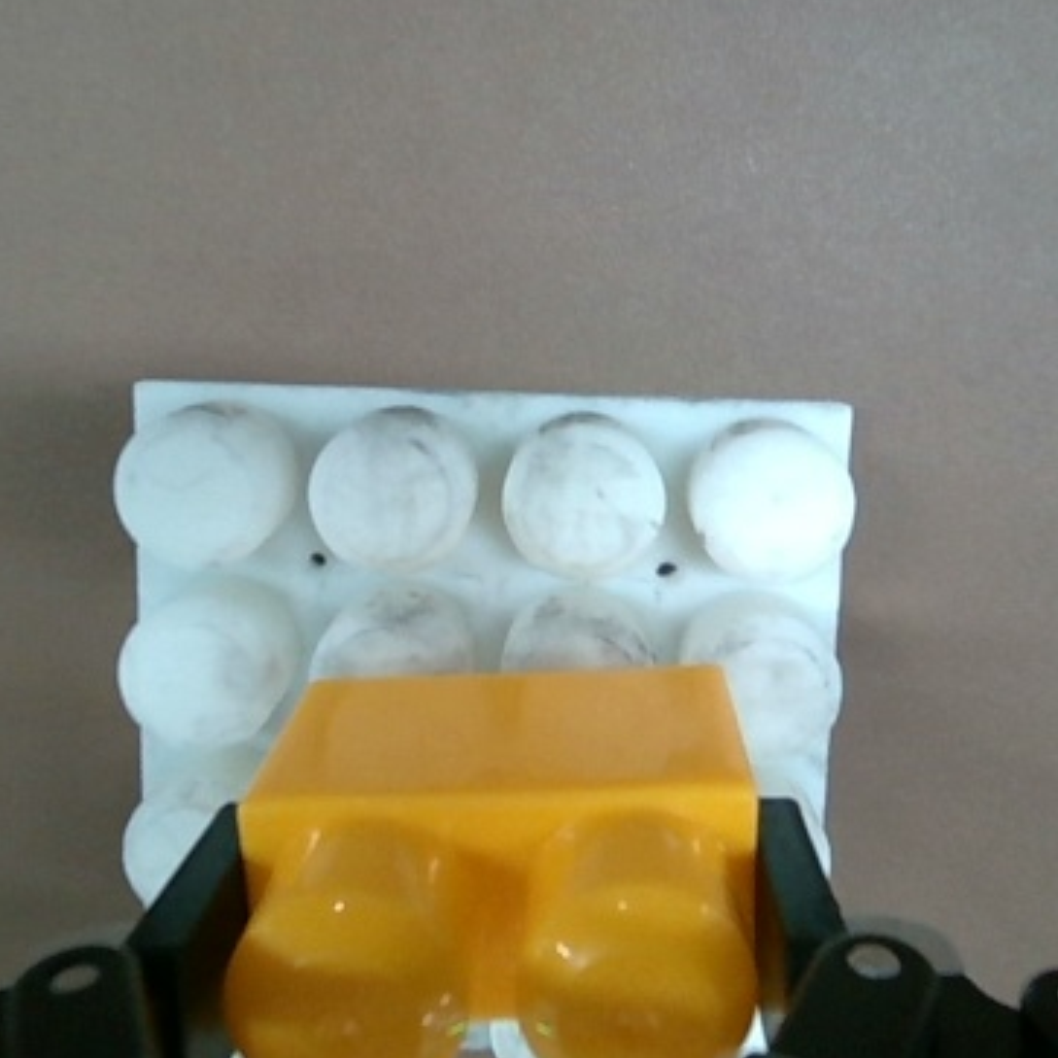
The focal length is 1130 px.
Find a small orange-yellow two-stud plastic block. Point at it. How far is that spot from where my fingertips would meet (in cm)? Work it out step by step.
Where the fingertips would meet: pixel (512, 847), depth ≈ 16.4 cm
Small orange-yellow two-stud plastic block: pixel (479, 846), depth ≈ 13.3 cm
Ahead = object depth − fingertip depth = 13.3 − 16.4 = -3.1 cm
Right of the fingertips ≈ -0.2 cm
Down from the fingertips ≈ -1.2 cm
Distance = √(ahead² + right² + down²) = √((-3.1)² + (-0.2)² + (-1.2)²) = 3.3 cm
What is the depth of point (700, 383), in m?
0.199
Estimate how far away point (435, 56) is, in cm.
18.9
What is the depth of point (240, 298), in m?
0.195
